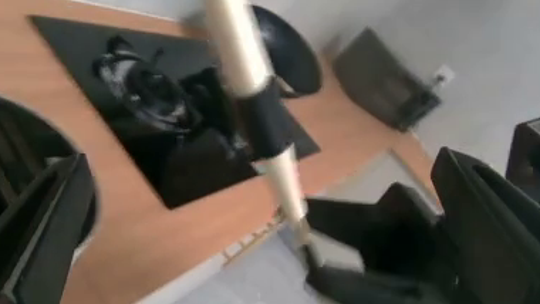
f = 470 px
In the real scene, pixel (x=118, y=166) and pixel (x=66, y=54) are separated by 22.8 centimetres, point to point.
The range from the camera to pixel (x=68, y=20) is 80.1 centimetres.
The depth of pixel (x=220, y=216) is 78.6 centimetres.
A string stretched from pixel (x=68, y=20) to pixel (x=122, y=127) would measure 23.2 centimetres.
When pixel (x=118, y=166) and pixel (x=149, y=101) are compared by distance to the camera, the closer is pixel (x=118, y=166).
The depth at pixel (x=122, y=127) is 73.8 centimetres.
